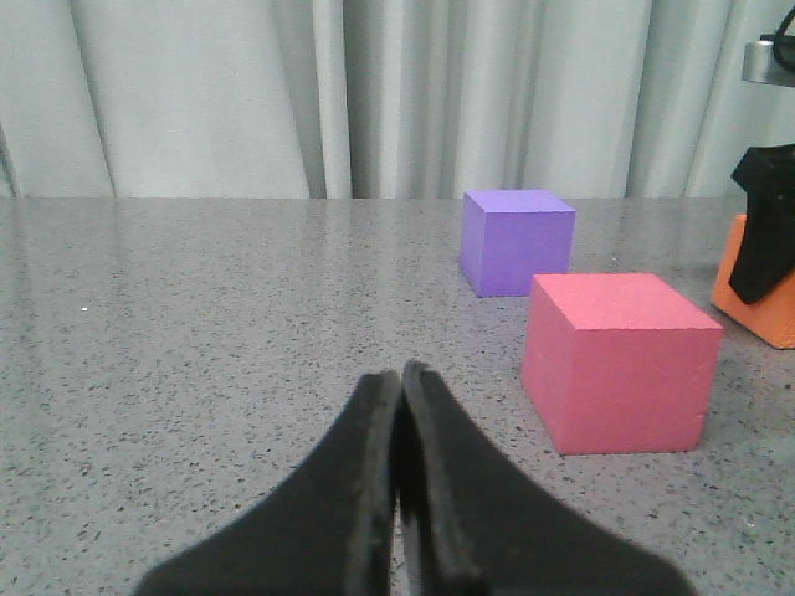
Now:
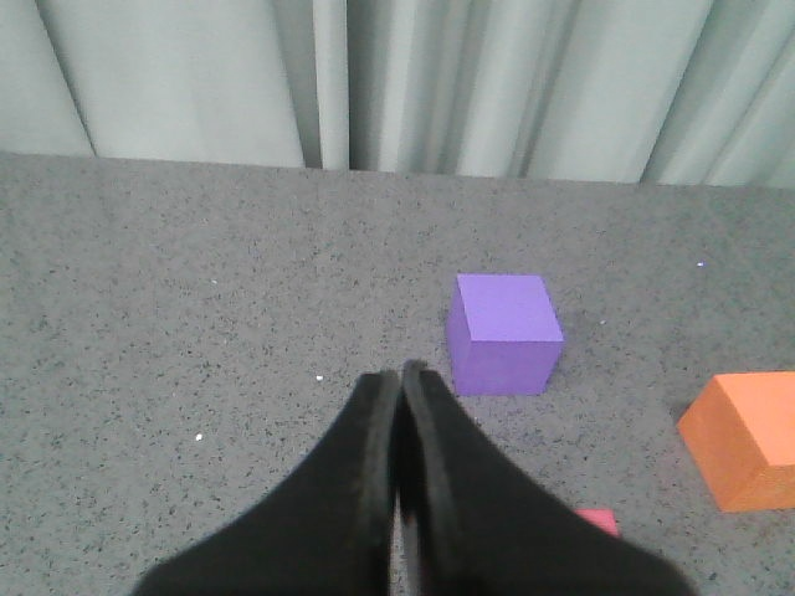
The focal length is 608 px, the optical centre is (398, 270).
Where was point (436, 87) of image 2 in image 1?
[426, 122]
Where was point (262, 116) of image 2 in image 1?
[271, 147]
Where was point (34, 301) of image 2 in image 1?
[48, 262]
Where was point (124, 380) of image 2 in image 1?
[136, 298]
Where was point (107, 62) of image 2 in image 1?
[135, 105]
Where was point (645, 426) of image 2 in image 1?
hidden
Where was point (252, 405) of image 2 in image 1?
[268, 307]
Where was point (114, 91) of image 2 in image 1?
[139, 132]
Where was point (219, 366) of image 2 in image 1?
[233, 289]
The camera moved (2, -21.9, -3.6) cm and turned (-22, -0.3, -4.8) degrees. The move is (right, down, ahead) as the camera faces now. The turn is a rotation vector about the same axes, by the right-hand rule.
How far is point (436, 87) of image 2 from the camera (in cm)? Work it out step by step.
Same point in image 1: (426, 122)
Lens distortion: small
Without the rotation = (426, 122) rotated by (22, 0.3, 4.8) degrees = (461, -162)
Parallax in y = -162 - 87 = -249 px
Pixels from centre = -162 - 270 = -432 px
Depth = (focal length * move down - pixels from centre * move ahead) / parallax = (608 * (-21.9) - (-432) * (-3.6)) / (-249) = (-13315.2 - 1555.2) / (-249) = -14870.4 / (-249) = 59.7 cm
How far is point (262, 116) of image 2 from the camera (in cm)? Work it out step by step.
Same point in image 1: (271, 147)
Lens distortion: small
Without the rotation = (271, 147) rotated by (22, 0.3, 4.8) degrees = (276, -144)
Parallax in y = -144 - 116 = -260 px
Pixels from centre = -144 - 270 = -414 px
Depth = (focal length * move down - pixels from centre * move ahead) / parallax = (608 * (-21.9) - (-414) * (-3.6)) / (-260) = (-13315.2 - 1490.4) / (-260) = -14805.6 / (-260) = 56.9 cm
